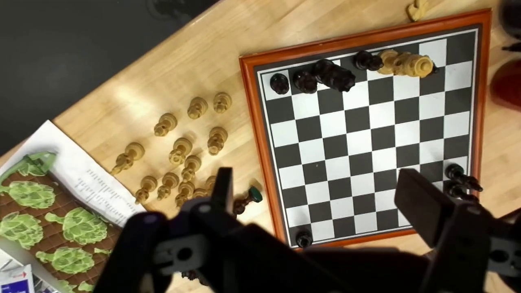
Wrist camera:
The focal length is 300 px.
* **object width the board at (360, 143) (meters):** 0.368
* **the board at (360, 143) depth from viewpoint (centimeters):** 49.1
